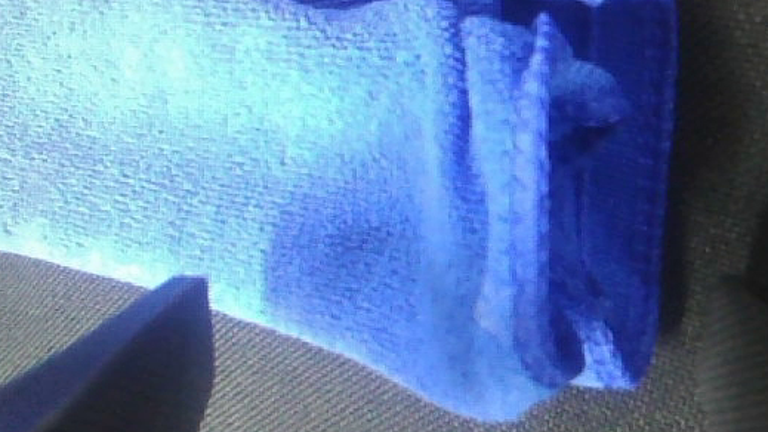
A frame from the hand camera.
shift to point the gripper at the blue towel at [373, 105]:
1.4 centimetres to the left, 3.2 centimetres up
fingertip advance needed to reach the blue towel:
2.1 centimetres
